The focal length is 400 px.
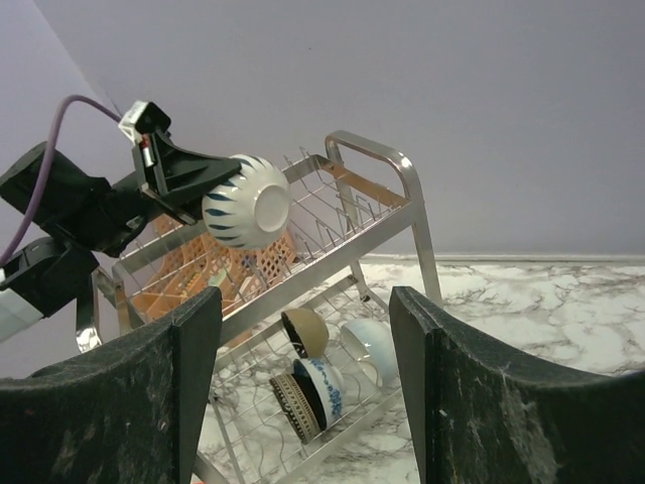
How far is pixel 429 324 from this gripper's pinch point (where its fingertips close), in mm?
58

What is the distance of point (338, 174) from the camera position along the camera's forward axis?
24.48 inches

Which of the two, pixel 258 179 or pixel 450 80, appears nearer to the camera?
pixel 258 179

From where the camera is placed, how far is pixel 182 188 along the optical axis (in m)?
0.413

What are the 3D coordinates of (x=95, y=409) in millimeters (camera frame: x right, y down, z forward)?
(-37, 27, 63)

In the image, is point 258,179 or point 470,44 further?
point 470,44

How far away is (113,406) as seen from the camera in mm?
69

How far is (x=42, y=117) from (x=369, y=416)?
0.910m

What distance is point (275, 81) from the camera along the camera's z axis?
78.3 centimetres

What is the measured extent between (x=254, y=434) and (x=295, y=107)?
2.068 ft

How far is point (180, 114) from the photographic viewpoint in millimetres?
926

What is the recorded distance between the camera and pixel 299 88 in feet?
2.543

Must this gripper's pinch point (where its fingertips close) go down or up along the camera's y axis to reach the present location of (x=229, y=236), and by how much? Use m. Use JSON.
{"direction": "up", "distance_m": 0.027}

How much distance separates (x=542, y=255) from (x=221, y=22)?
2.579ft

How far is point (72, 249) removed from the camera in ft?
1.388

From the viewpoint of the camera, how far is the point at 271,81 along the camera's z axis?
786 millimetres

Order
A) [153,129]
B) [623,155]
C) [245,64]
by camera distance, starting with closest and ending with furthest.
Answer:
[153,129] → [623,155] → [245,64]

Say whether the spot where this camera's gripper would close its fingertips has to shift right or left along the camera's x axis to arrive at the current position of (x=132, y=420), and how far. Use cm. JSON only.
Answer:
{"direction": "left", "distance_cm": 3.0}

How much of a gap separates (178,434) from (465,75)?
0.698 m

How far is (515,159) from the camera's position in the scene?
0.718 meters

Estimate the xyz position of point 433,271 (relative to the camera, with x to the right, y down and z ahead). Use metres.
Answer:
(0.150, 0.038, 0.545)

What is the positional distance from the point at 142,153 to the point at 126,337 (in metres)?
0.377

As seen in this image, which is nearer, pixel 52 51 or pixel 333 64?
pixel 333 64

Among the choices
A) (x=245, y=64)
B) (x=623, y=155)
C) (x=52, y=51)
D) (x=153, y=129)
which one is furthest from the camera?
(x=52, y=51)

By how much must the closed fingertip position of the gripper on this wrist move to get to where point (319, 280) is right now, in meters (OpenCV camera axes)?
(0.002, 0.024, 0.303)

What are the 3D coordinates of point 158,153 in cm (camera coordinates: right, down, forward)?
(-17.7, -9.6, 42.1)
